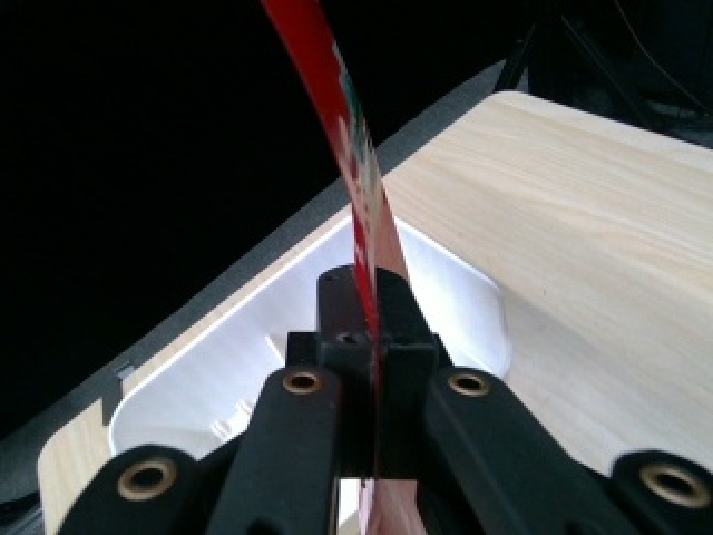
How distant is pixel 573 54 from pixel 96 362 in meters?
1.43

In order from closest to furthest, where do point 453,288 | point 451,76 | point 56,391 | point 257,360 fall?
point 453,288, point 257,360, point 56,391, point 451,76

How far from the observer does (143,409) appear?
1.035 ft

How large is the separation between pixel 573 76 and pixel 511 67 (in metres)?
0.19

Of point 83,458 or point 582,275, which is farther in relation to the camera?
point 83,458

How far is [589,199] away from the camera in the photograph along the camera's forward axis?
1.338ft

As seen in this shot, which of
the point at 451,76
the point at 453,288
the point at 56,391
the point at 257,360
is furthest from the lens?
the point at 451,76

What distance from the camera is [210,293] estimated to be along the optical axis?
1.25 m

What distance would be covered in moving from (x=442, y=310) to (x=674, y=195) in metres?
0.20

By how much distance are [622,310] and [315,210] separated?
104.6cm

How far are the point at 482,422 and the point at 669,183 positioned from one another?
0.40 meters

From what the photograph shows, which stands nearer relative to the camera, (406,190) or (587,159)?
(587,159)

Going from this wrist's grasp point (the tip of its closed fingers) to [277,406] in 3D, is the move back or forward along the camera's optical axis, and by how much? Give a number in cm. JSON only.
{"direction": "back", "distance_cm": 4.7}

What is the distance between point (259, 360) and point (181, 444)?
0.278 feet

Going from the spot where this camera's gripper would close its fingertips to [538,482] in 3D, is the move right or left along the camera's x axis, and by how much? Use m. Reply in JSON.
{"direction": "right", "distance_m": 0.022}

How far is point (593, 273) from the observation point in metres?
0.36

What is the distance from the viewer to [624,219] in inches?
15.18

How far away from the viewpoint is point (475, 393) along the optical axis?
0.231 ft

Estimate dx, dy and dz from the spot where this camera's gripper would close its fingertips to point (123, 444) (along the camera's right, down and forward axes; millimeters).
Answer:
(-148, 106, 184)

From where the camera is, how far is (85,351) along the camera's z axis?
1.12 m

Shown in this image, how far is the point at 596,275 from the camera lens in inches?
14.34

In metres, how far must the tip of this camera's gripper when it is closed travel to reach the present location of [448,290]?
0.23

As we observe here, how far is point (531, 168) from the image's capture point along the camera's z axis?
44.9 centimetres

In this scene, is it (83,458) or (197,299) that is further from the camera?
(197,299)

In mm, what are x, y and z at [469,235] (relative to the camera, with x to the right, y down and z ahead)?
(95, -27, 424)

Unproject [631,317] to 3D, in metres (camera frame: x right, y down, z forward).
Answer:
(0.180, 0.033, 0.337)

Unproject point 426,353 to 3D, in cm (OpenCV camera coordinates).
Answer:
(1.1, 1.4, 7.8)
